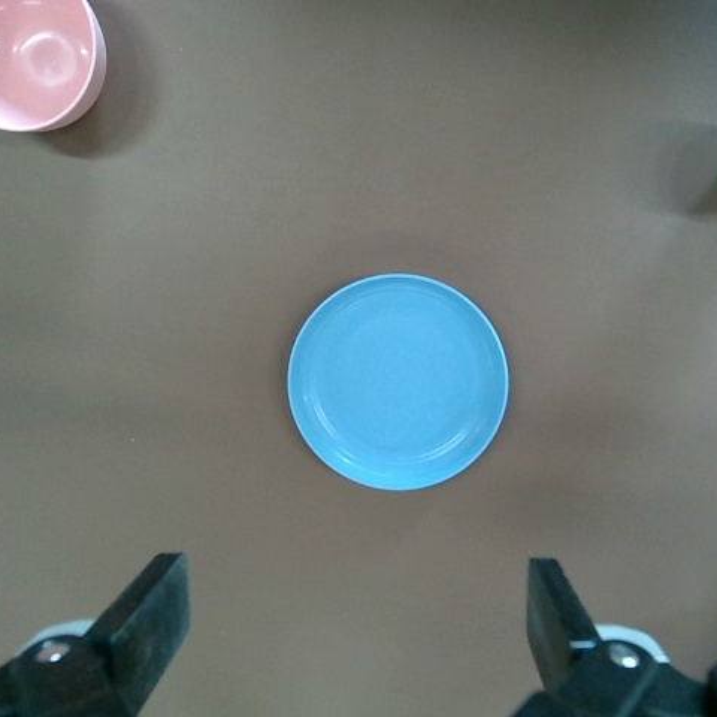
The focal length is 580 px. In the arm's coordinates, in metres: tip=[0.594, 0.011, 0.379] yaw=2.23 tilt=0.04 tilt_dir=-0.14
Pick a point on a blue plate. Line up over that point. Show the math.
Blue plate: pixel (399, 365)
Where the gripper would land: (396, 367)
Error right in the picture ≈ 0.003 m
Error up in the picture ≈ 0.003 m
Picture right, in the arm's axes = (cos(yaw), sin(yaw)) = (cos(2.23), sin(2.23)) = (-0.612, 0.790)
Picture up, in the arm's axes = (-sin(yaw), cos(yaw)) = (-0.790, -0.612)
Move = error right × picture right + error up × picture up = 0.003 × (-0.612, 0.790) + 0.003 × (-0.790, -0.612) = (-0.004, 0.001) m
Goal = tip + move = (0.594, 0.011) + (-0.004, 0.001) = (0.590, 0.012) m
Distance to move = √((-0.004)² + 0.001²) = 0.004 m
Already lined up (within 0.02 m)? 0.004 < 0.02, so yes
